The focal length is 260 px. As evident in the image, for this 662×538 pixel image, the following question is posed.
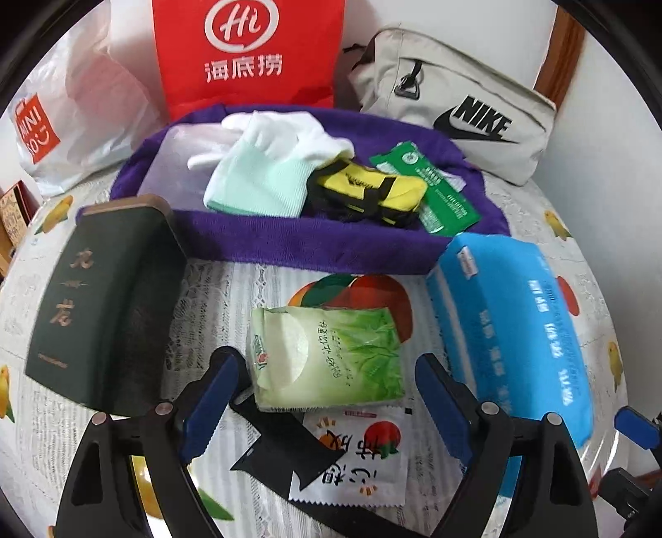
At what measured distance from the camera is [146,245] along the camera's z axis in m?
0.11

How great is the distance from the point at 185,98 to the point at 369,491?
1.415 feet

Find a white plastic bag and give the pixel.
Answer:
(70, 108)

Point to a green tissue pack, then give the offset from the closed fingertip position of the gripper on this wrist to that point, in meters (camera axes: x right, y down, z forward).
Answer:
(327, 356), offset (0.001, -0.002, -0.014)

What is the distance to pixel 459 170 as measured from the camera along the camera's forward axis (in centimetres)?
22.4

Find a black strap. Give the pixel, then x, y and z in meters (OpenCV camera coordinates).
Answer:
(282, 443), at (-0.024, 0.084, 0.117)

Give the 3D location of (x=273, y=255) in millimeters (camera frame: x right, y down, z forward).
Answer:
(-36, -21, 166)

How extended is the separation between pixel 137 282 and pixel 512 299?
19.7cm

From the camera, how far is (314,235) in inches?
6.02

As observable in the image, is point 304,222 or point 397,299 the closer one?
point 304,222

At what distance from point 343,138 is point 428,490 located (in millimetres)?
347

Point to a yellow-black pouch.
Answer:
[368, 195]

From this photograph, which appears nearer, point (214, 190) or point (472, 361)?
point (472, 361)

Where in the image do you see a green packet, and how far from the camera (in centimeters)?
(435, 195), 21.5 centimeters

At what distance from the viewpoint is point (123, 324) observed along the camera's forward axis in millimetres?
90

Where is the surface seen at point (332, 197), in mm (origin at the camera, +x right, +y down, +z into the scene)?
(4, -66, 178)

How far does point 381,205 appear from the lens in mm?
171

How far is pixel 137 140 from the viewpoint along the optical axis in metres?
0.22

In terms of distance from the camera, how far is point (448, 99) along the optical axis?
9.10 inches

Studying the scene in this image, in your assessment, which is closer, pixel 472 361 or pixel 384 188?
pixel 472 361

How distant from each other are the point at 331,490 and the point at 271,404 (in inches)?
2.49

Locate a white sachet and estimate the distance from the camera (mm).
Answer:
(356, 455), 117 mm

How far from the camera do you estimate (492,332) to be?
10.8cm
